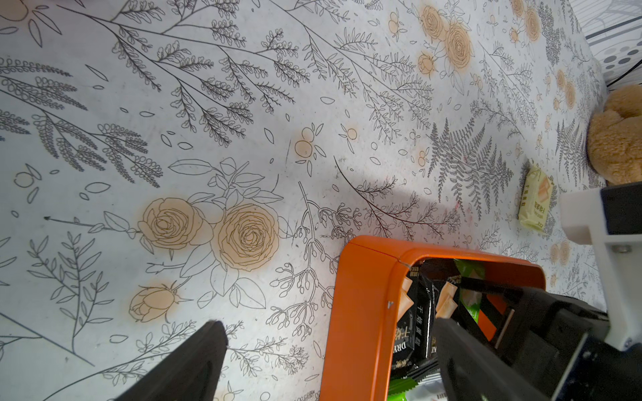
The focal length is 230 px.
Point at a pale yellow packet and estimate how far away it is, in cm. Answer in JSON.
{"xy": [538, 185], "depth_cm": 28.6}
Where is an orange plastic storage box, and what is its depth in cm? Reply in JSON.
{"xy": [375, 262], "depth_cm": 13.5}
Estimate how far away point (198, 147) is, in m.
0.127
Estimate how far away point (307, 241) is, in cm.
15.9
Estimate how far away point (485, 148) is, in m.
0.256
